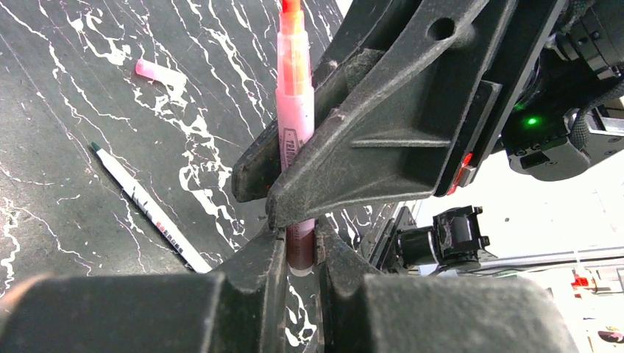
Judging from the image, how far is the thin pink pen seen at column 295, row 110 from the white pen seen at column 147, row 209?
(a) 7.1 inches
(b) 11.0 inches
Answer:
(a)
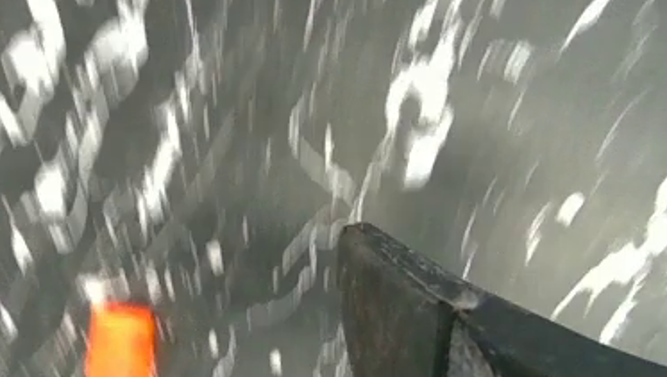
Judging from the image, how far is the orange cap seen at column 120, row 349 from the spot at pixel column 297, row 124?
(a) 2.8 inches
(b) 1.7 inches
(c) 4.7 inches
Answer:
(c)
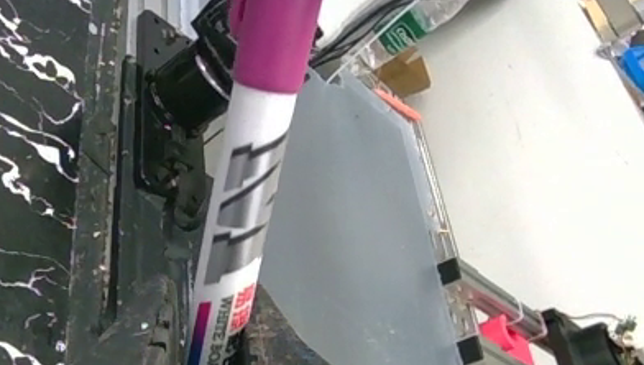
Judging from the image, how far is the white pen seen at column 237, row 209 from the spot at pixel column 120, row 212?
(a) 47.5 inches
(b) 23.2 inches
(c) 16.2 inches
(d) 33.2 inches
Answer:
(c)
